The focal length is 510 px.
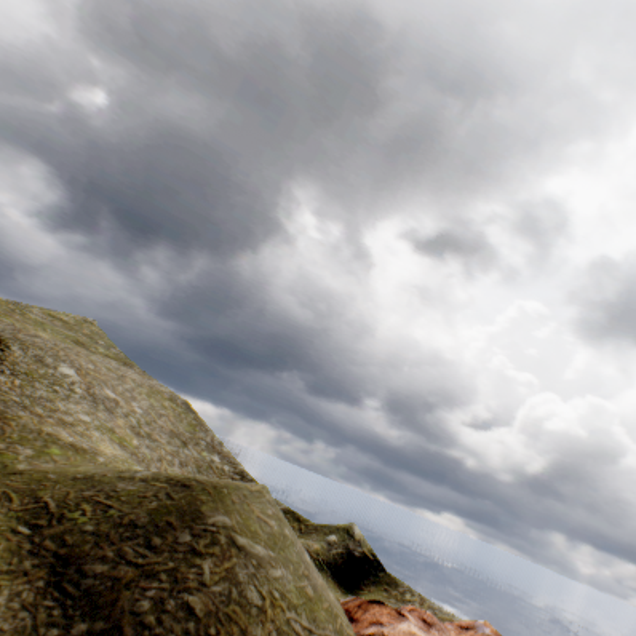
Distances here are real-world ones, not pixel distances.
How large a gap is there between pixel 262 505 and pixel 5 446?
53.5 feet

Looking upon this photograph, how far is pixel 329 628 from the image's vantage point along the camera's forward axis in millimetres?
25705

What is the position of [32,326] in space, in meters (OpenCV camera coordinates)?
(-31.88, 1.20, 63.28)

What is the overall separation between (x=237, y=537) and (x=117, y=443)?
23295 mm

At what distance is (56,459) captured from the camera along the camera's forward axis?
33.5 m

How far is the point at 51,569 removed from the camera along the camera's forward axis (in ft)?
72.4

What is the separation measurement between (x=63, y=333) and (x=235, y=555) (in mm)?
56813

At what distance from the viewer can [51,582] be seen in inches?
845

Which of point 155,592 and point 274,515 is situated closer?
point 155,592

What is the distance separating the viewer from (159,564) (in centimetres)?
2300

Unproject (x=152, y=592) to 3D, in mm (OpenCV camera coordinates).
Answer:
(-6472, 11119, 21554)

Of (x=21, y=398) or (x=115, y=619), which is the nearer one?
(x=115, y=619)

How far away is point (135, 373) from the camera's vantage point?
72324 mm

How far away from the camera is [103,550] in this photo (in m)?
23.2

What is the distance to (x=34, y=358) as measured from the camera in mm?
50397

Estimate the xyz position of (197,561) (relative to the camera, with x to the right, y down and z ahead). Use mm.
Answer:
(-5189, 10965, 23637)

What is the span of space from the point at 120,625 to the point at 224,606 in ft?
13.3

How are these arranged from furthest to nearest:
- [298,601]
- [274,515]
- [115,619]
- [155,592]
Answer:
[274,515]
[298,601]
[155,592]
[115,619]

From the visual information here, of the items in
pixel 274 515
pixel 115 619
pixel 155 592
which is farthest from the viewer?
pixel 274 515

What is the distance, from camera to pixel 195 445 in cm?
5828

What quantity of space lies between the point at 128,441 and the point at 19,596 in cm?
2806

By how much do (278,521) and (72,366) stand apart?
32.0 meters

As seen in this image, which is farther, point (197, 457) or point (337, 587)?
point (197, 457)
